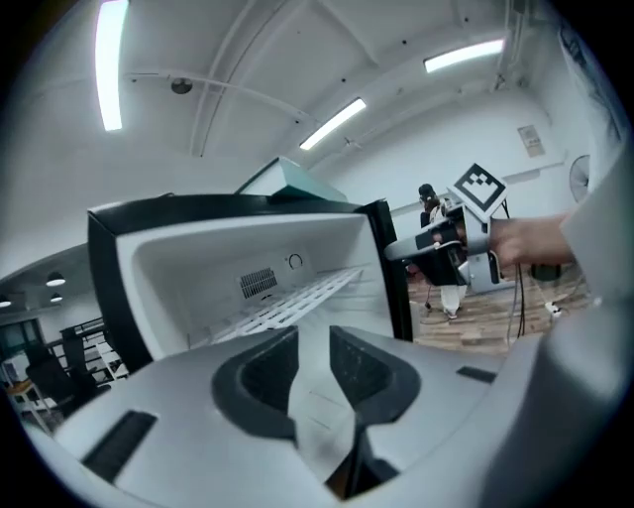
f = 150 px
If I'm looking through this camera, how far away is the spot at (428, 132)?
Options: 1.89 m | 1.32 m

1.89 m

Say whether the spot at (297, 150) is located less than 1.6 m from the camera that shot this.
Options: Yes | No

No

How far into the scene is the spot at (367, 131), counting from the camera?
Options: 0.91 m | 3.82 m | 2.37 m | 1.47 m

2.37 m

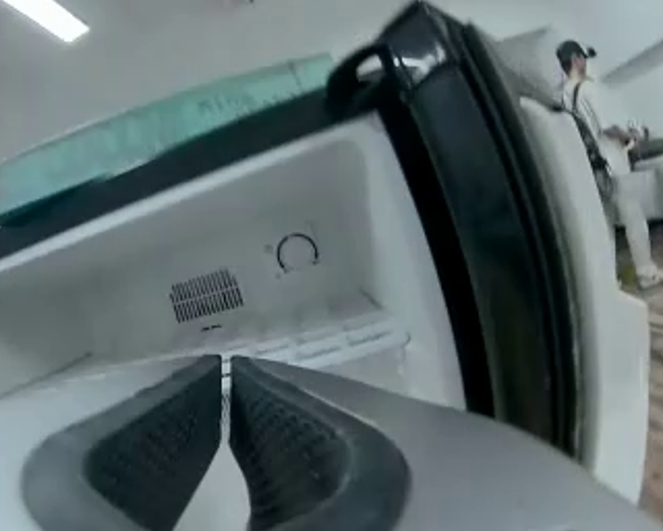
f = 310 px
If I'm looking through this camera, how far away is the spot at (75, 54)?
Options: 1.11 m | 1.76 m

1.76 m

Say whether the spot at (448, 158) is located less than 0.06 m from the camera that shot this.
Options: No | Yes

No

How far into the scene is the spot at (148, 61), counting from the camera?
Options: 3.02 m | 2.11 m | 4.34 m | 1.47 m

2.11 m

